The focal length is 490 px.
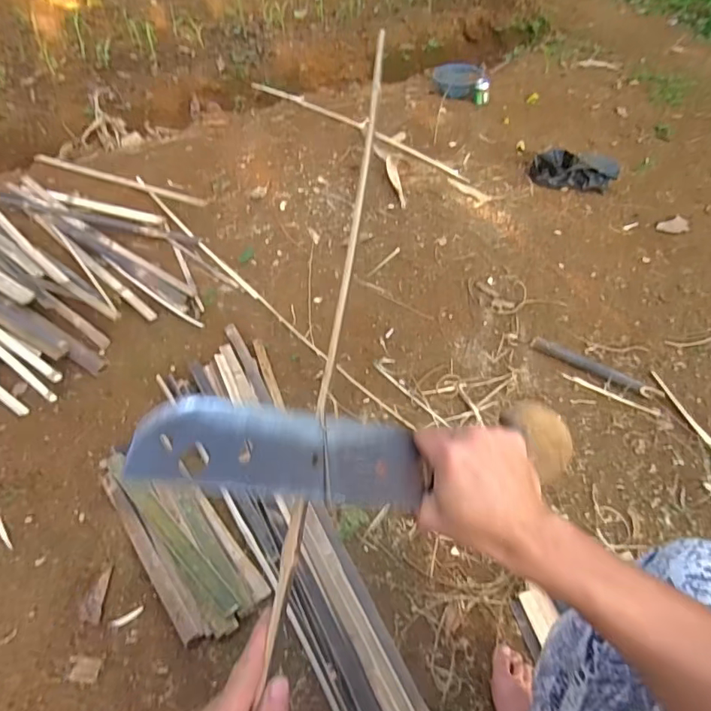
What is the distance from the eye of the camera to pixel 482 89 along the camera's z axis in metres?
2.227

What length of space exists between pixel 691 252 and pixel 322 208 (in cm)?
121.9

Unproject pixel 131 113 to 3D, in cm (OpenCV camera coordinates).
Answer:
(-107.1, -115.4, 236.0)

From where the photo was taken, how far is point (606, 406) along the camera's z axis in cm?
119.4

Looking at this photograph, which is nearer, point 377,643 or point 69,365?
point 377,643

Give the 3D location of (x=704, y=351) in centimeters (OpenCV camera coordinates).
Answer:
(91.7, -1.1, 129.8)

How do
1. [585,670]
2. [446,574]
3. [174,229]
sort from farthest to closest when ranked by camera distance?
1. [174,229]
2. [446,574]
3. [585,670]

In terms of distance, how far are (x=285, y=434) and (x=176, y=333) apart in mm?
1008

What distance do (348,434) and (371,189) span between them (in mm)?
1559

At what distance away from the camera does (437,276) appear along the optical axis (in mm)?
1484

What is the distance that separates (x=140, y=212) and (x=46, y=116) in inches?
44.21

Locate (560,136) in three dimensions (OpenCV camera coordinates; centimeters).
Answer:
(87.4, -93.5, 211.0)

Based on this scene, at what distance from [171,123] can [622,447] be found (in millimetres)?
2397

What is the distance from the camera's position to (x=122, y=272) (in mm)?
1430

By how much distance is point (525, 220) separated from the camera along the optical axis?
1.696m

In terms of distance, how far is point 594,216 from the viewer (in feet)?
5.631

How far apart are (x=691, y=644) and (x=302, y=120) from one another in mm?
2227

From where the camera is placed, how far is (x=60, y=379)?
116.4 cm

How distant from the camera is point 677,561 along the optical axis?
1.436ft

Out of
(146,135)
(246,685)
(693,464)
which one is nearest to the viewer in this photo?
(246,685)

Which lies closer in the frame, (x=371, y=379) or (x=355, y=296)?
(x=371, y=379)

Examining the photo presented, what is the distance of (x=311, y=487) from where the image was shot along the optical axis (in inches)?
14.05

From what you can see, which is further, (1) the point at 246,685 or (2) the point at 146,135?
(2) the point at 146,135
